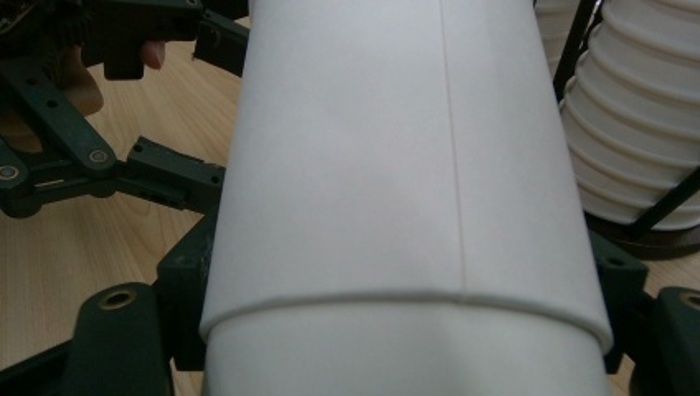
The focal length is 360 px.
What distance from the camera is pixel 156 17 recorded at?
16.1 cm

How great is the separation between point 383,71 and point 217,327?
0.184 ft

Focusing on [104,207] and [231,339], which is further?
[104,207]

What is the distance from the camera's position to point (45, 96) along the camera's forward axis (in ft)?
0.375

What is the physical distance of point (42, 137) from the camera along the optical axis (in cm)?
11.9

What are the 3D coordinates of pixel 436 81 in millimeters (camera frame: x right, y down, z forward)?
(16, -22, 67)

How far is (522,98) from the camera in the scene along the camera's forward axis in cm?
7.2

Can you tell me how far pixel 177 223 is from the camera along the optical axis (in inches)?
8.75

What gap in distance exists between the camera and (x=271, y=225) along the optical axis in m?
0.063

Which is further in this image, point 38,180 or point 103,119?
point 103,119

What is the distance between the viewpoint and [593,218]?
188 mm

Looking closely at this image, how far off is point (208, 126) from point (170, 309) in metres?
0.242

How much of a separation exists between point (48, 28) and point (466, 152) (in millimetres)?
156

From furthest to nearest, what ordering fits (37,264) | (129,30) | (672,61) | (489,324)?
(37,264) → (129,30) → (672,61) → (489,324)

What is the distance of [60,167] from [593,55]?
21.4 centimetres

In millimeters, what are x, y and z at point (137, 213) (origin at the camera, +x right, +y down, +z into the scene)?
(-136, 10, 230)

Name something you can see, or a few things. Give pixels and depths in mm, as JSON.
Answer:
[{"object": "paper cup", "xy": [397, 165], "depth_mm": 61}]

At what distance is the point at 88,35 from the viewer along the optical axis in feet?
0.476
